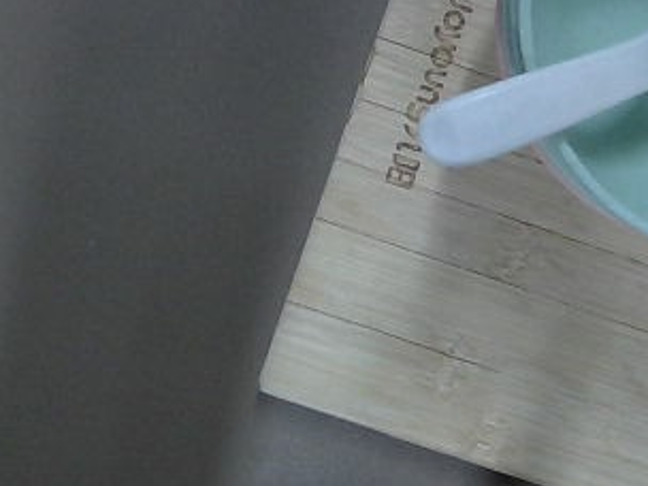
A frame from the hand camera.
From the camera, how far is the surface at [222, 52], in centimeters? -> 35.5 cm from the camera.
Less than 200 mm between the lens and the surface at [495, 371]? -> no
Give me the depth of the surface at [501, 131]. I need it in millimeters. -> Roughly 231 mm.
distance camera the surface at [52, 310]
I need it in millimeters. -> I'd say 366 mm.
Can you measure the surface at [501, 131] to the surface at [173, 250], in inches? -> About 6.5 in apart.
